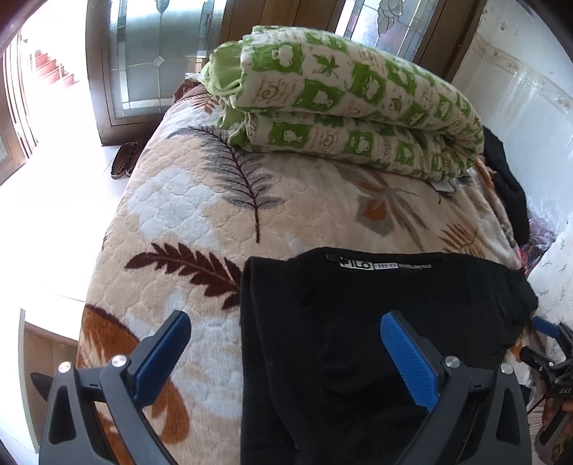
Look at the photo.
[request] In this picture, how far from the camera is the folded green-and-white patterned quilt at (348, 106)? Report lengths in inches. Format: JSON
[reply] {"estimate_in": 8.1}
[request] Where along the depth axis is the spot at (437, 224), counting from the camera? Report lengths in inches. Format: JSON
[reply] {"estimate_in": 11.5}
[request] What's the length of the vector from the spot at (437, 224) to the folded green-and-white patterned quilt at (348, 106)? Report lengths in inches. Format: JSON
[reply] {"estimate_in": 8.7}
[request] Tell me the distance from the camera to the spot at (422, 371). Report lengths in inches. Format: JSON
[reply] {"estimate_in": 2.4}
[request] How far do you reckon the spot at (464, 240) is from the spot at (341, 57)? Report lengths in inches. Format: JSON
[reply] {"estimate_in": 13.0}
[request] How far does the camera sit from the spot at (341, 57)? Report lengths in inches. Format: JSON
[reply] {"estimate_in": 6.5}
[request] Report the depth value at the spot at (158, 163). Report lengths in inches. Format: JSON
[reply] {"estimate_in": 9.5}
